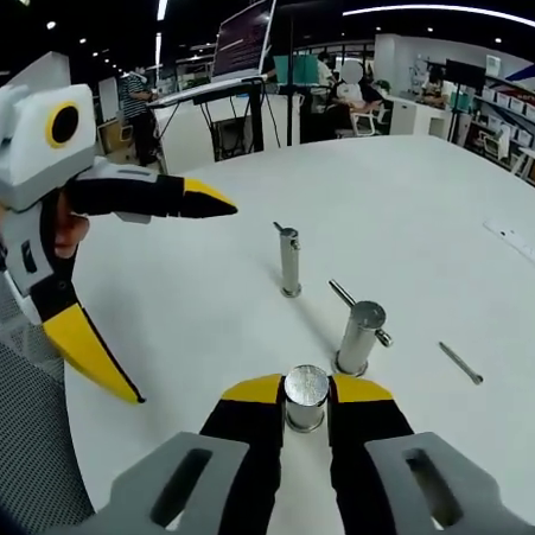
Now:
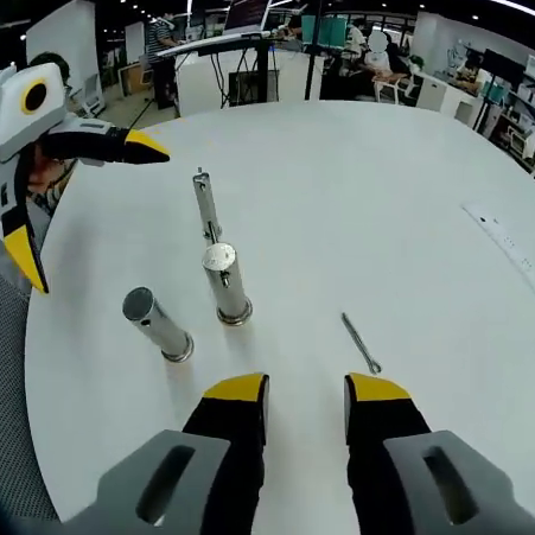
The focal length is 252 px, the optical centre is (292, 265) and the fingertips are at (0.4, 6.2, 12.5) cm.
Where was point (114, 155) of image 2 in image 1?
[167, 209]
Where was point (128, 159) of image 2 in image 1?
[186, 213]
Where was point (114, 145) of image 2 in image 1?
[168, 196]
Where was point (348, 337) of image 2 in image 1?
[447, 359]
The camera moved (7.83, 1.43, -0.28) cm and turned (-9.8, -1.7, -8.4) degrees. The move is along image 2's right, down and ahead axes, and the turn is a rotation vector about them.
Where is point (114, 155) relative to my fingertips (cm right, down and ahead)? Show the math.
In image 1: (167, 209)
Lens distortion: too large to triangulate
Depth by eye ≈ 16.8 cm
Right of the camera ≈ -16.0 cm
Down from the camera ≈ -9.8 cm
Offset = (right, down, depth) − fingertips = (-16.0, -9.8, 16.8) − (0.4, 6.2, 12.5) = (-16.4, -16.0, 4.3) cm
Between the fingers? no
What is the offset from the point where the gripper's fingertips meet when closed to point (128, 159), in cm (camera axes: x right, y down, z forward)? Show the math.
In image 1: (186, 213)
Lens distortion: too large to triangulate
Depth by eye ≈ 17.7 cm
Right of the camera ≈ -14.8 cm
Down from the camera ≈ -9.6 cm
Offset = (right, down, depth) − fingertips = (-14.8, -9.6, 17.7) − (0.4, 6.2, 12.5) = (-15.2, -15.8, 5.2) cm
Between the fingers? no
